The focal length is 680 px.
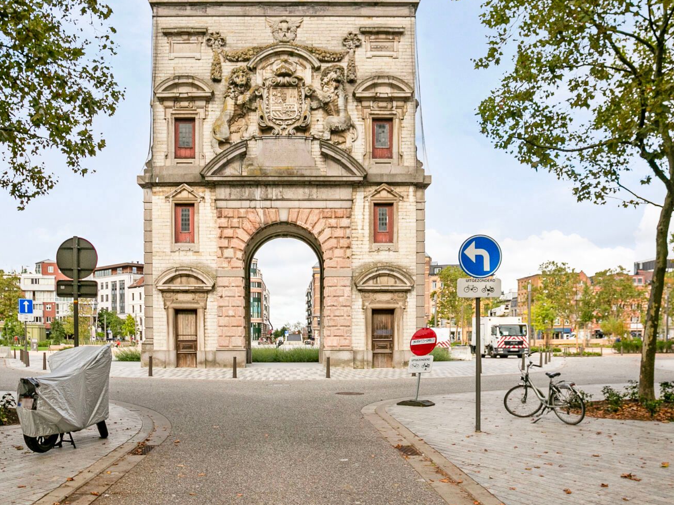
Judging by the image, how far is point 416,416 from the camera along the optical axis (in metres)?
13.9

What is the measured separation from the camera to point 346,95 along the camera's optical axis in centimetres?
3044

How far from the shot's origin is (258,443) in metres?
10.6

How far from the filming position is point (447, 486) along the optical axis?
7814 mm

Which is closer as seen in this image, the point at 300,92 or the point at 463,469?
the point at 463,469

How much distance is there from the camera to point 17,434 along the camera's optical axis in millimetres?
11001

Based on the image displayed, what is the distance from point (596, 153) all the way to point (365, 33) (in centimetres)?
1786

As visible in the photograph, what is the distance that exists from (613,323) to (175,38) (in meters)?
51.1

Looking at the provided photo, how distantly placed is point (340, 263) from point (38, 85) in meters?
19.4

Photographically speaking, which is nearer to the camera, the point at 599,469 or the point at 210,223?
the point at 599,469

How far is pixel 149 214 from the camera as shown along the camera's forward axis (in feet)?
99.0

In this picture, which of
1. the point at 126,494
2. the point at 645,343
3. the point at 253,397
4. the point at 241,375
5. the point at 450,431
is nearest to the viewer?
the point at 126,494

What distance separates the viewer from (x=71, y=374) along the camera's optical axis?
31.7 feet

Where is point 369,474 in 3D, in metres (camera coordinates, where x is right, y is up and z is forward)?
(0.38, -2.69, 8.40)

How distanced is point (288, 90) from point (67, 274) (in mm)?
19891

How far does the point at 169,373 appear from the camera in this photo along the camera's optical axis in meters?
27.0

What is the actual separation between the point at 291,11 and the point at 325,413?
2189 centimetres

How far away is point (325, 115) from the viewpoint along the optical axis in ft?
99.3

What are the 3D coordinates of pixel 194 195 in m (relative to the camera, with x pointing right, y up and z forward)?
(-6.39, 2.56, 29.89)

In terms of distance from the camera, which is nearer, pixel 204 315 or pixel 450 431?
pixel 450 431

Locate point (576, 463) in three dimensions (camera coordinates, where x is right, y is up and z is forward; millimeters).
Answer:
(3082, -2717, 9065)

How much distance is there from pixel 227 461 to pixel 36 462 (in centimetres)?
249

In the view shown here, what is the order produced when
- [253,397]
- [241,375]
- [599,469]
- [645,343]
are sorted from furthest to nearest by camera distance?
[241,375], [253,397], [645,343], [599,469]
